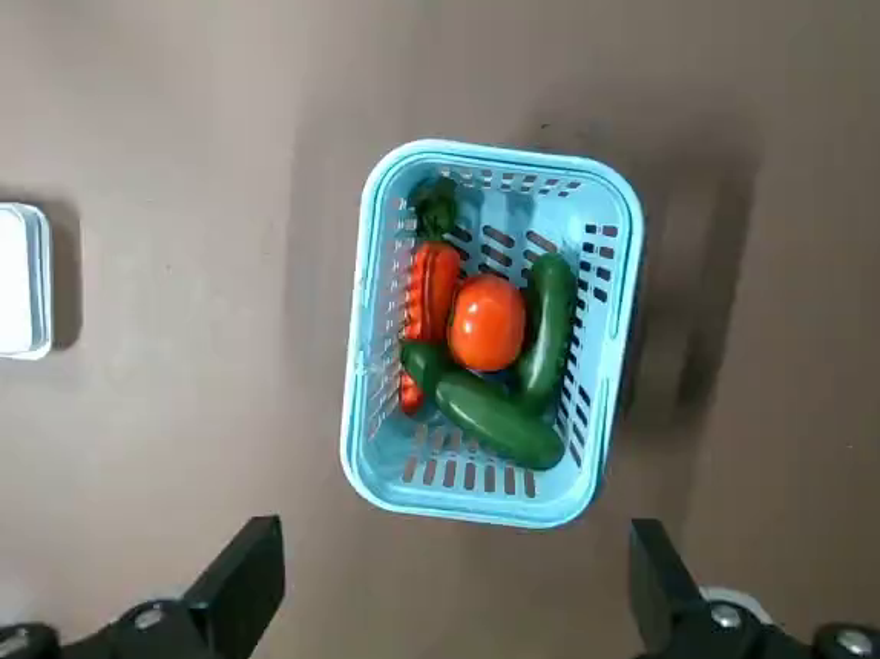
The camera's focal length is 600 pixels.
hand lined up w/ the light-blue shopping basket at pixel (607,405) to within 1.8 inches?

no

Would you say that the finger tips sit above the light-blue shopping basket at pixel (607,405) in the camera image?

no

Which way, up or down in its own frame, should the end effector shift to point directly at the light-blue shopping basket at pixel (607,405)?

down

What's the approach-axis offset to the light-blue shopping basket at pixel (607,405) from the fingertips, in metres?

~0.280 metres

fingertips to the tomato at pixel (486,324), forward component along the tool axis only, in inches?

~13.8 inches

